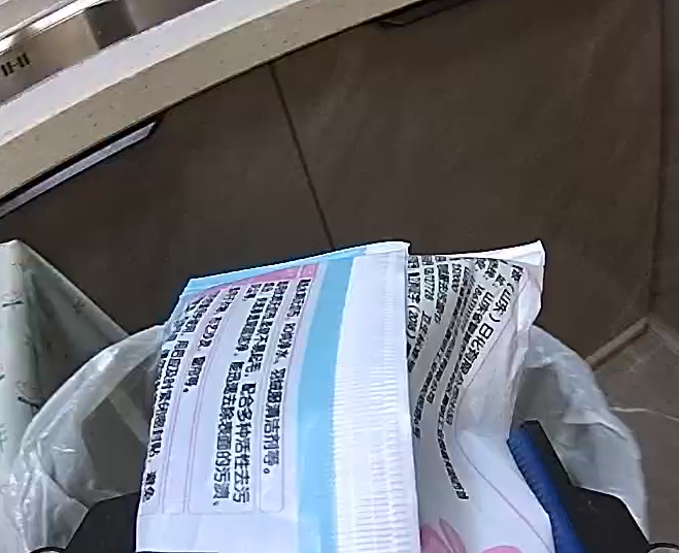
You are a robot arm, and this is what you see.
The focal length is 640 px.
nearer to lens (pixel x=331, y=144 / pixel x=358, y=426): Pixel x=358, y=426.
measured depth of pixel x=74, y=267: 0.546 meters.
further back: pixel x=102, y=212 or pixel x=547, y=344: Pixel x=102, y=212.
